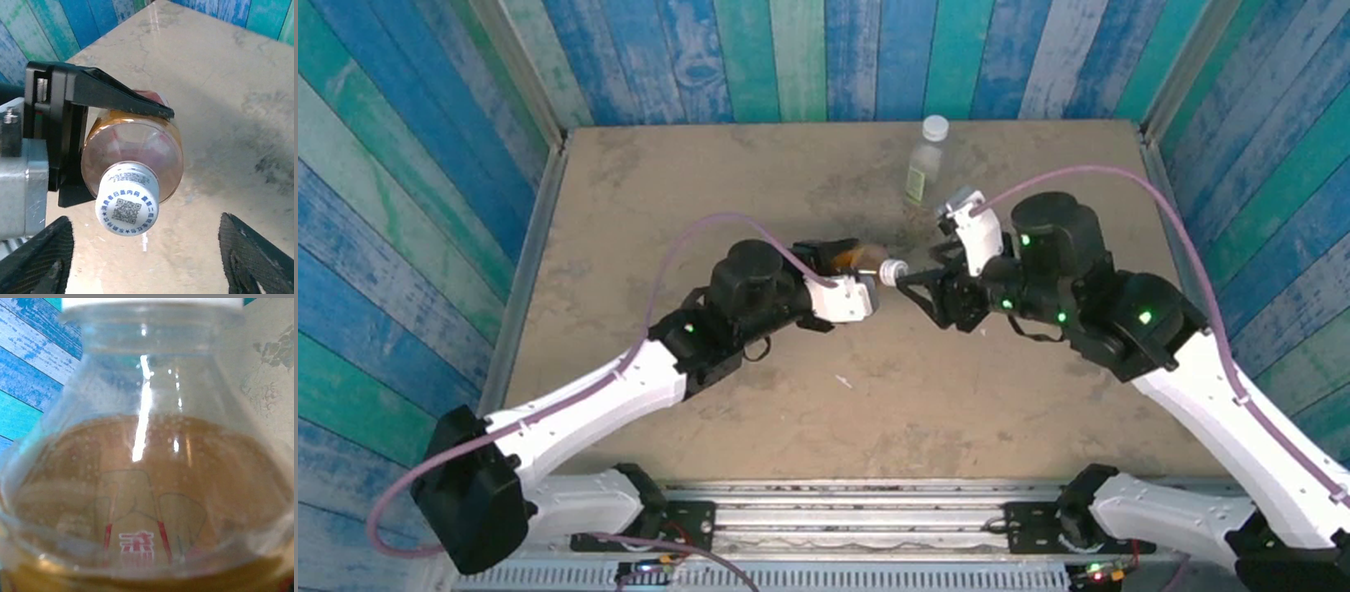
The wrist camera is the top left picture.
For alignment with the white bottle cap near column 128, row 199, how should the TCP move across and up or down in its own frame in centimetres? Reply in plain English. The in-plane displacement between the gripper axis and the white bottle cap near column 128, row 199 amounts to 0.8 cm to the left and 0.2 cm up.
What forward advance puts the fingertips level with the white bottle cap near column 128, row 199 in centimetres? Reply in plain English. Depth-wise, along the approach, the white bottle cap near column 128, row 199 lies in front of the fingers by 1.4 cm.
